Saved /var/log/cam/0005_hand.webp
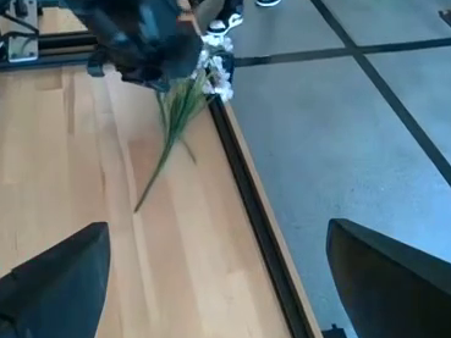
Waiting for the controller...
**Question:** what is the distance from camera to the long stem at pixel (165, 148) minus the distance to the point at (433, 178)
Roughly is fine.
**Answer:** -1176 mm.

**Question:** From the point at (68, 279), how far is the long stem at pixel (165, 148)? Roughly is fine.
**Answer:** 549 mm.

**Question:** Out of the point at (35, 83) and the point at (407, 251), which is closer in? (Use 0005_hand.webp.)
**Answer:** The point at (407, 251).

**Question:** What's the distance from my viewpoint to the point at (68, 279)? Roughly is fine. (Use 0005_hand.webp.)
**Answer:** 74 mm.

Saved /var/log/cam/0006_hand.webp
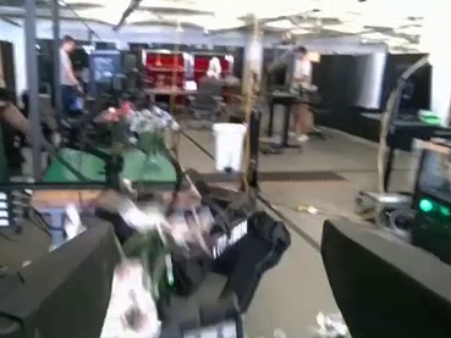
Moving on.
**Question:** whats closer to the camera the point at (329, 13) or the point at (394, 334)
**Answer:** The point at (394, 334).

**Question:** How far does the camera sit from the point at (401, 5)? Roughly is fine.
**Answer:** 4833 mm.

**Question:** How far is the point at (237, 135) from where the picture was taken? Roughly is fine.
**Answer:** 4823 mm.

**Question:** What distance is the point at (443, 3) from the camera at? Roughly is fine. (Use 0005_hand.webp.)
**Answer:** 2705 mm.

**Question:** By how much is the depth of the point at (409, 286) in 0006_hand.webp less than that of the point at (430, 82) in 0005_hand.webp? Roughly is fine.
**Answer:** 2117 mm.

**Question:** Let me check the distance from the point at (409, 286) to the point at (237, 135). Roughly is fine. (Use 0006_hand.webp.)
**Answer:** 4766 mm.

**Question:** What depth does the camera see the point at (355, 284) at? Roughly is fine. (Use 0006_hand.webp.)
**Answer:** 94 mm.

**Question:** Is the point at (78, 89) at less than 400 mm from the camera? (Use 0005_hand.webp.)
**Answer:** No.

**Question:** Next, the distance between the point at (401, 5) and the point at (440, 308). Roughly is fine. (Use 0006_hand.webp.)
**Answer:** 5478 mm.

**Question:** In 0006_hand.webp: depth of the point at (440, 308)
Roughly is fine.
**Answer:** 70 mm.

